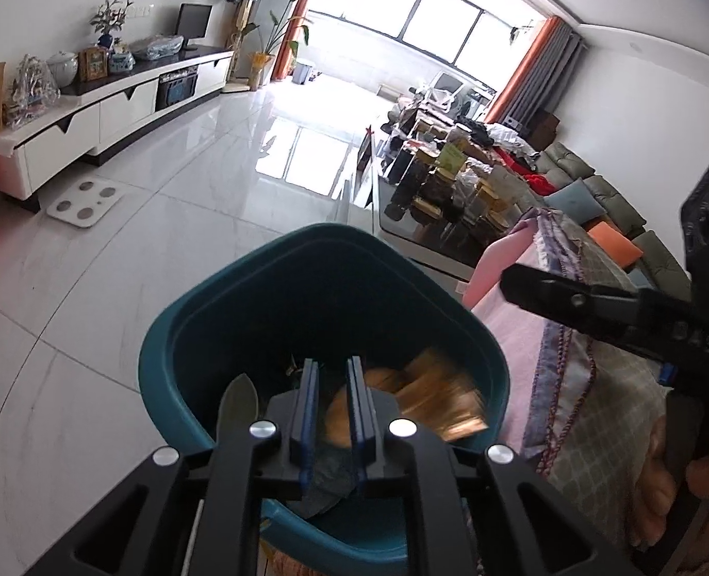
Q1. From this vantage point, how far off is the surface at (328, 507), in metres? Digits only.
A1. 0.240

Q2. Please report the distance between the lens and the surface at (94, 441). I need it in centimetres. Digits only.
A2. 46.8

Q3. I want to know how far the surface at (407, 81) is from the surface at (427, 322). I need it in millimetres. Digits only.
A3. 4453

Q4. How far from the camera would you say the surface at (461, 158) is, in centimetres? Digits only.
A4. 102.2

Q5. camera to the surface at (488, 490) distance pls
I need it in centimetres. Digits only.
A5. 5.9

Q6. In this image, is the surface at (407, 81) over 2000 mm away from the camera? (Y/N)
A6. Y

